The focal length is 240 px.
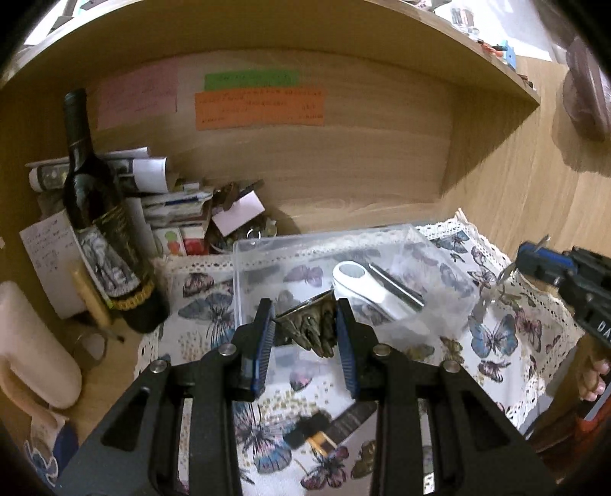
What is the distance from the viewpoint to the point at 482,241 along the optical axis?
0.383 metres

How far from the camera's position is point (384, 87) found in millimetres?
333

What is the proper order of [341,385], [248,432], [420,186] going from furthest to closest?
[420,186]
[341,385]
[248,432]

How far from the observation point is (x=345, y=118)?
0.355m

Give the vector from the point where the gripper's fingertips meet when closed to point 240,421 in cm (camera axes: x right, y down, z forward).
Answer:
(-5.9, 12.4, 3.3)

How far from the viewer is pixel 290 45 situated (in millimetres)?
250

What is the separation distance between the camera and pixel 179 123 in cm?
28.4

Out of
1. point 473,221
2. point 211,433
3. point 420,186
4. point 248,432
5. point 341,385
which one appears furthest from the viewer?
point 420,186

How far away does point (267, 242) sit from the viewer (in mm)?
290

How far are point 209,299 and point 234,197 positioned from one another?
0.468ft

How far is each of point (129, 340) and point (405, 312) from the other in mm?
351

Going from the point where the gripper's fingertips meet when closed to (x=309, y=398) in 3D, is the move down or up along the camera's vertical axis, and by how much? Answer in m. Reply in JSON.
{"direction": "down", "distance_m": 0.109}

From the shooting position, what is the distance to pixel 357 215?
0.475 metres

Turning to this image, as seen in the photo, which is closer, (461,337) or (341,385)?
(341,385)

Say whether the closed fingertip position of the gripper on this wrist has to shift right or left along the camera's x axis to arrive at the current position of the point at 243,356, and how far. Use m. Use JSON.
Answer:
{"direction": "left", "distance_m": 0.022}

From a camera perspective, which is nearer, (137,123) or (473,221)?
(137,123)

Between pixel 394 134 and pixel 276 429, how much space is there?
0.486 m

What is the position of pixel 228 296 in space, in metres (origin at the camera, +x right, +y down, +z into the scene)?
(-0.101, 0.065, 0.291)

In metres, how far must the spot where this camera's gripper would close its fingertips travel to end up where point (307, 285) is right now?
0.195

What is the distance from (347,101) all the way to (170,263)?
1.219 ft

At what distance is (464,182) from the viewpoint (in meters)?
0.421

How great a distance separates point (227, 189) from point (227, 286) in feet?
0.459

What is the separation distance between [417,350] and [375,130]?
0.366 m

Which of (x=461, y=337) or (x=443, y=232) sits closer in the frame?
(x=461, y=337)

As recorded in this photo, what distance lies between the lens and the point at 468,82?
26.4 centimetres

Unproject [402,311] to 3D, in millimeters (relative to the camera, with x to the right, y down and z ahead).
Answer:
(115, 76, 254)

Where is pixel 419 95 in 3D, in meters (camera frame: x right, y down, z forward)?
(0.226, -0.298, 0.352)
